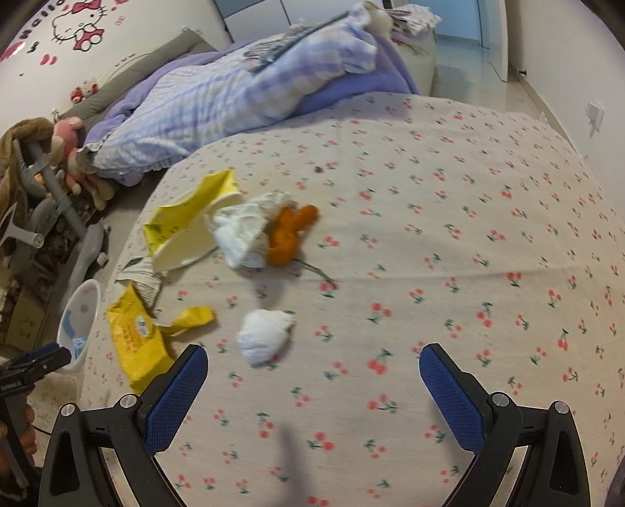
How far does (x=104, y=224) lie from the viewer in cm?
122.4

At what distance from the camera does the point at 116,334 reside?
205 mm

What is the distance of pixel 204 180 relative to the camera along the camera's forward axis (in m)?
0.239

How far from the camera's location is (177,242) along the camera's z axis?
0.245 meters

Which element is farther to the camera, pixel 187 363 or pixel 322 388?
pixel 322 388

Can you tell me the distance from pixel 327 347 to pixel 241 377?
0.228 feet

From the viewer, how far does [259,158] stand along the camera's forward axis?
1.124 feet

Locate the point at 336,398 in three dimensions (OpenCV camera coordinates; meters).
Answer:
(0.016, 0.093, 0.145)

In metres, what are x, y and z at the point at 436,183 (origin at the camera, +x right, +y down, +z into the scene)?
(0.125, -0.073, 0.232)

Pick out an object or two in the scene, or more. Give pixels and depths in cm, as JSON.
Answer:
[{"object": "crumpled wrapper", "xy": [242, 231], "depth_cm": 18.5}, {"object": "tissue ball", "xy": [264, 334], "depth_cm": 16.6}]

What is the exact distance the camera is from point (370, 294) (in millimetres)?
183

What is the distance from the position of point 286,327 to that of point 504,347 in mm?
159

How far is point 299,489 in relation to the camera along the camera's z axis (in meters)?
0.111

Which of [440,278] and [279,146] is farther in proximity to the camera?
[279,146]

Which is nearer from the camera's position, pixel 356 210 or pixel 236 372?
pixel 236 372

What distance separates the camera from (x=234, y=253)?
177 millimetres

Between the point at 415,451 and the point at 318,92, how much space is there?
453 mm

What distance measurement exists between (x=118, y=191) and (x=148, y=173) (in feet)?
1.393
